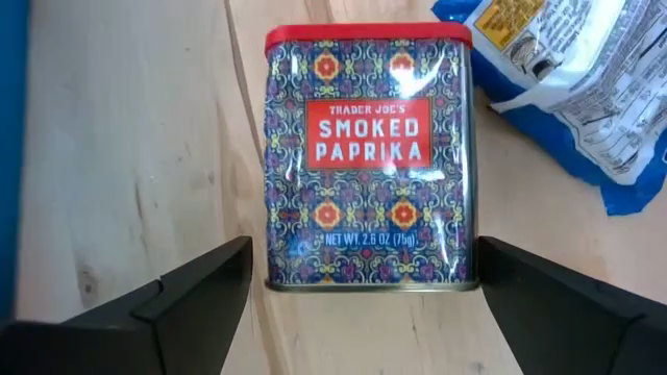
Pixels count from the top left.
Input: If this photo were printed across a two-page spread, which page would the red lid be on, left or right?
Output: Right.
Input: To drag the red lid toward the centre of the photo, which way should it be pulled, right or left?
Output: Left.
